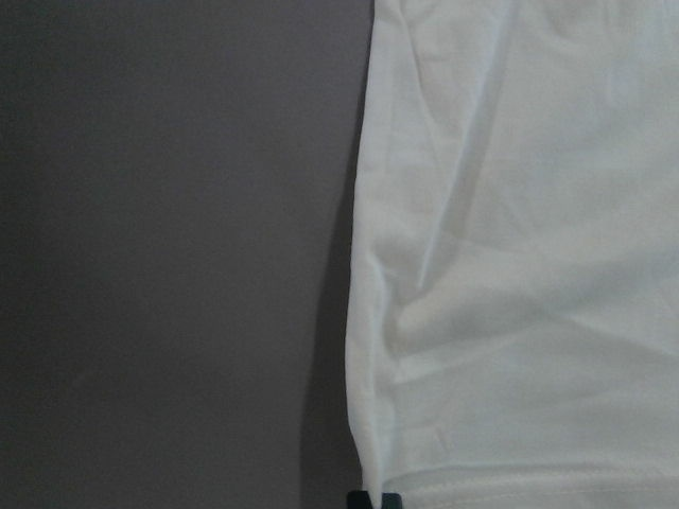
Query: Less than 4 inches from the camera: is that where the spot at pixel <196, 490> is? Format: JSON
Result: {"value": false}
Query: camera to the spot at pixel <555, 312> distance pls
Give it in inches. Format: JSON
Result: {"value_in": 7.2}
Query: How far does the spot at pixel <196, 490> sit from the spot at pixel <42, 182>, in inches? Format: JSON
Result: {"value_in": 4.4}
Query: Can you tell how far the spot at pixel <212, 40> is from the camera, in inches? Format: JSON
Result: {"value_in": 6.5}
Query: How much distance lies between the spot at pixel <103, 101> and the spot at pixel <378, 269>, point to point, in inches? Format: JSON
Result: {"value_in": 4.2}
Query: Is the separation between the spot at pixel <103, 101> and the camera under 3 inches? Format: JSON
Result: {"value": false}
